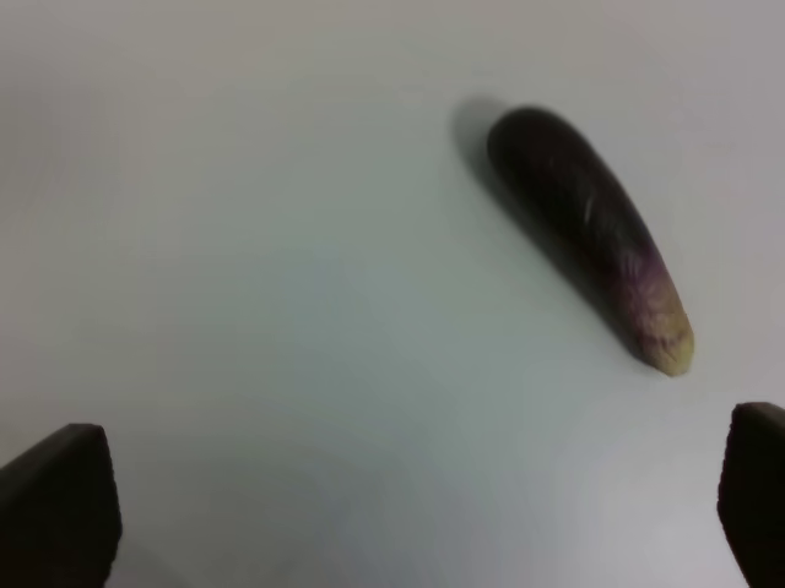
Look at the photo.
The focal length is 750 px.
(1) Gripper needs to go left or right to reach the eggplant at pixel column 589, row 233? Use a full sentence.
Solution: To center on the eggplant at pixel column 589, row 233, the arm must translate right.
(2) The eggplant at pixel column 589, row 233 — depth? A rough figure will do. Use a full sentence.
Solution: The range from the camera to the eggplant at pixel column 589, row 233 is 14 inches.
